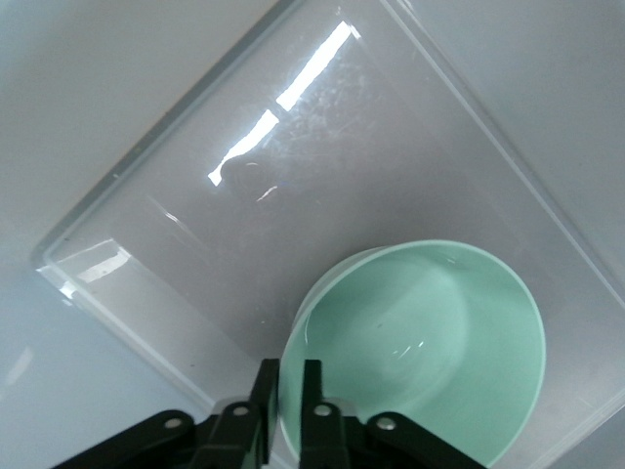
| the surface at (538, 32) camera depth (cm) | 19 |
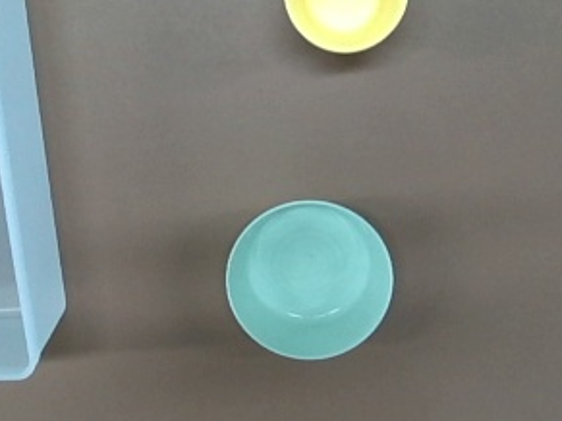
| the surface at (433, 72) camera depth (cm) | 55 |
